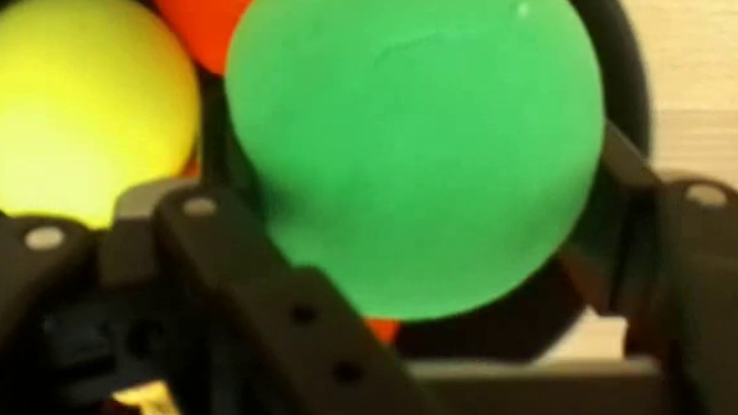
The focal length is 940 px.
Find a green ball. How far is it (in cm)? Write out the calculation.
Location: (413, 62)
Edges: (256, 174), (595, 57)
Span in pixels = √((595 - 256)² + (174 - 57)²) = 359 px
Physical span ≈ 5.3 cm
Depth = focal length · physical span / span in pixels = 940 · 5.3 / 359 = 13.9 cm
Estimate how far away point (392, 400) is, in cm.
8.1
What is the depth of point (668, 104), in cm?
27.2
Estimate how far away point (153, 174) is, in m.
0.216
